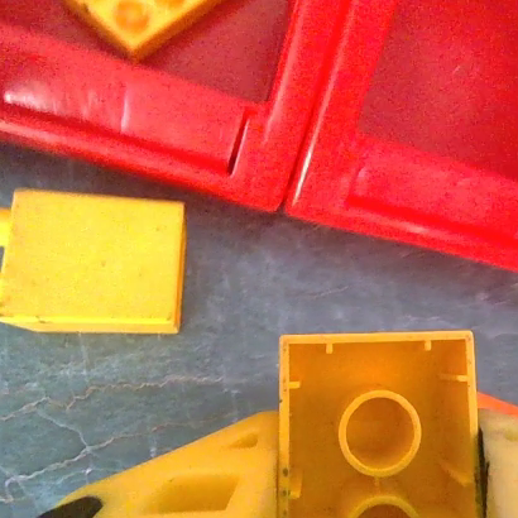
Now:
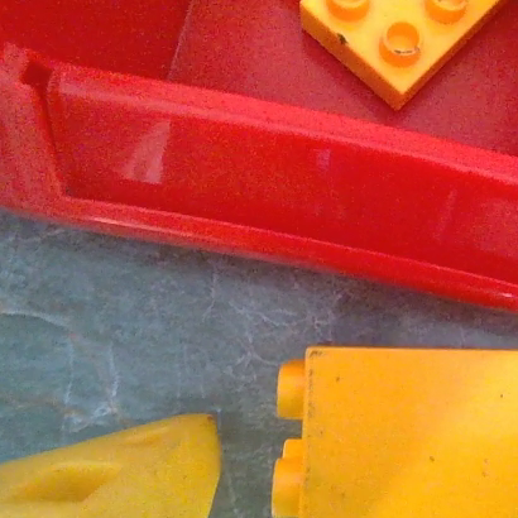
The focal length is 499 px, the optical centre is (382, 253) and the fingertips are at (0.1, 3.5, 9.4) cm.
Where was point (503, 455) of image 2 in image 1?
[155, 265]
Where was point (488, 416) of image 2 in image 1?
[146, 241]
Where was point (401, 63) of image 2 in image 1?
[131, 27]
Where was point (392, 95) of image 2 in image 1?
[127, 49]
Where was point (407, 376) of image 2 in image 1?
[89, 213]
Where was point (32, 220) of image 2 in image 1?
out of view
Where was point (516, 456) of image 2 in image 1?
[164, 266]
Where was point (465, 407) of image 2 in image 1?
[130, 235]
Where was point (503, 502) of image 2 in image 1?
[152, 293]
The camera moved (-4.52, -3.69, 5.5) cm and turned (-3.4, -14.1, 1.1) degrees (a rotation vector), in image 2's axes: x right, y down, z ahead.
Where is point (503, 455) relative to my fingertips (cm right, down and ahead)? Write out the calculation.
Same point in image 1: (155, 265)
Lens distortion: small
Corrected for the turn = (155, 265) rotated by (3.4, 14.1, -1.1) degrees = (291, 238)
Disparity in y = 238 - 455 = -217 px
Pixels from centre = 238 - 253 = -15 px
Depth = (focal length × move down - pixels from centre × move ahead) / disparity = (499 × (-3.69) - (-15) × 5.5) / (-217) = (-1841.31 - (-82.5)) / (-217) = -1758.81 / (-217) = 8.1 cm
Right of the camera = (x - centre x) × depth / focal length = (503 - 382) × 8.1 / 499 = 2.0 cm
Down from the camera = (y - centre y) × depth / focal length = (455 - 253) × 8.1 / 499 = 3.3 cm
From the fingertips = (right, down, depth) - fingertips = (2.0, 3.3, 8.1) - (0.1, 3.5, 9.4) = (1.9, -0.2, -1.3) cm
Between the fingers? yes
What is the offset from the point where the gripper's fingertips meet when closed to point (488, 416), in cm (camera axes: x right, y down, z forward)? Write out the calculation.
Same point in image 1: (146, 241)
Lens distortion: small
Corrected for the turn = (146, 241) rotated by (3.4, 14.1, -1.1) degrees = (282, 216)
Disparity in x = 282 - 488 = -206 px
Pixels from centre = 282 - 382 = -100 px
Depth = (focal length × move right - pixels from centre × move ahead) / disparity = (499 × (-4.52) - (-100) × 5.5) / (-206) = (-2255.48 - (-550)) / (-206) = -1705.48 / (-206) = 8.3 cm
Right of the camera = (x - centre x) × depth / focal length = (488 - 382) × 8.3 / 499 = 1.8 cm
Down from the camera = (y - centre y) × depth / focal length = (416 - 253) × 8.3 / 499 = 2.7 cm
From the fingertips = (right, down, depth) - fingertips = (1.8, 2.7, 8.3) - (0.1, 3.5, 9.4) = (1.7, -0.8, -1.1) cm
Between the fingers? maybe
